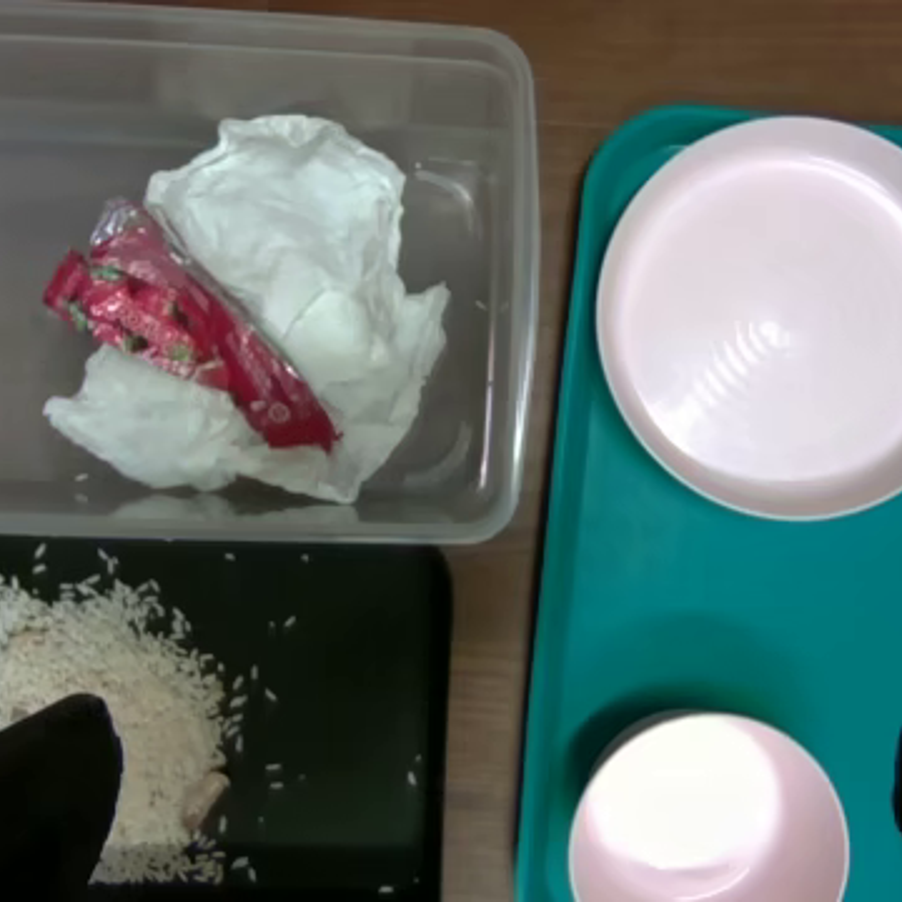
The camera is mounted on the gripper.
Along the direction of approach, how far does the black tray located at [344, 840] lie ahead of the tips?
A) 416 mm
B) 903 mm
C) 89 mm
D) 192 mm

D)

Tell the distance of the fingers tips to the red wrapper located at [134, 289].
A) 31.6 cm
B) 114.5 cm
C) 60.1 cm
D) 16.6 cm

A)

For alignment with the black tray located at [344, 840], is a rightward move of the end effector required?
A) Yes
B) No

B)

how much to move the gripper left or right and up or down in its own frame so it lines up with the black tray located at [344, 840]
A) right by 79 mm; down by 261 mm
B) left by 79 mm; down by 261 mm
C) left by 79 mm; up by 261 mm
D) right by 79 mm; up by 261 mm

B)

